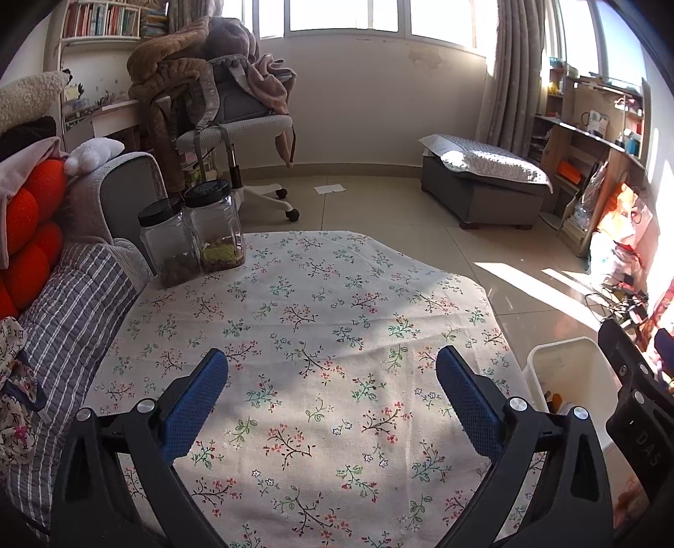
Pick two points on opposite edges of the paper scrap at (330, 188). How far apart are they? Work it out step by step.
Physical span ≈ 17.4 cm
Edge pixels: (315, 191), (343, 187)
Apparent span = sqrt((343 - 315)^2 + (191 - 187)^2) = 28 px
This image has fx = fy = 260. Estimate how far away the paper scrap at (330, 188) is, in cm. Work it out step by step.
Distance from the camera = focal length * physical span / apparent span = 260 * 17.4 / 28 = 161.6 cm
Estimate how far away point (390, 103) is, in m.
1.414
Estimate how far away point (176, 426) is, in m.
0.064
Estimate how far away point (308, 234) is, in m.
0.568
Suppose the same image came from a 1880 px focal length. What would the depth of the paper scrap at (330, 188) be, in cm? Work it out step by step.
Distance from the camera = focal length * physical span / apparent span = 1880 * 17.4 / 28 = 1168.3 cm
